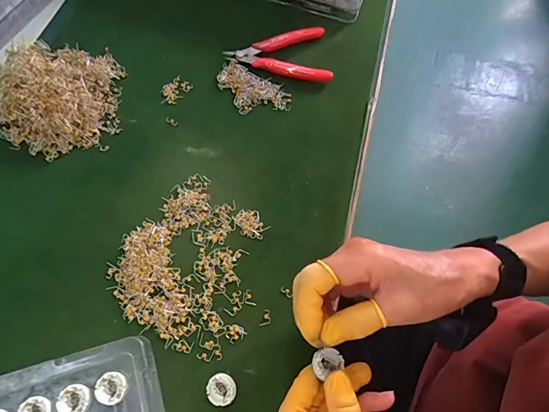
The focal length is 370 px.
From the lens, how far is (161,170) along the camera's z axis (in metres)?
0.373

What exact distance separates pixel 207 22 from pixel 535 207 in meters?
1.250

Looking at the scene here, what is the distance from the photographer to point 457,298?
26.1 cm

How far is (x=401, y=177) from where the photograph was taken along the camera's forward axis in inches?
49.23

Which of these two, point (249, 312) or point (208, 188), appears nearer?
point (249, 312)

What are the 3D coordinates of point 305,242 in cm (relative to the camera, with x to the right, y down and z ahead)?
(2.9, 3.5, 35.3)

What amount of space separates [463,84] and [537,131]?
0.294 m

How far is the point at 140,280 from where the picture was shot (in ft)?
1.037

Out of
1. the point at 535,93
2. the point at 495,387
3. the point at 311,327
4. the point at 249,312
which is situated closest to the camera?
the point at 311,327

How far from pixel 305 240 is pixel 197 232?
0.103 m

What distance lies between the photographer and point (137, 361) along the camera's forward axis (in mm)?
282

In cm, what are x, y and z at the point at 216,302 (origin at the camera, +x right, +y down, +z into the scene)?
(-5.1, 8.5, 32.2)

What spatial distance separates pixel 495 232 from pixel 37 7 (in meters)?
1.326

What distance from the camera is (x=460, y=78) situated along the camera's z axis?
4.628 ft

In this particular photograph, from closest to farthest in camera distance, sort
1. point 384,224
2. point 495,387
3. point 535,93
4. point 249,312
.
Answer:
point 249,312 < point 495,387 < point 384,224 < point 535,93

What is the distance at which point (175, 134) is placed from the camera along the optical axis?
391mm

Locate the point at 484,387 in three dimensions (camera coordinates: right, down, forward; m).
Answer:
(0.203, 0.176, 0.364)

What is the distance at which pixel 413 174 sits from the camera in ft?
4.086

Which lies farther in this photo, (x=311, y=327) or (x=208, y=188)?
(x=208, y=188)

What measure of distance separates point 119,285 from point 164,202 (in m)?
0.087

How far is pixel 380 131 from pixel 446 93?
11.39 inches

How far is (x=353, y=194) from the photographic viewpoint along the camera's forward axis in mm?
382

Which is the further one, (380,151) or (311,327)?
(380,151)
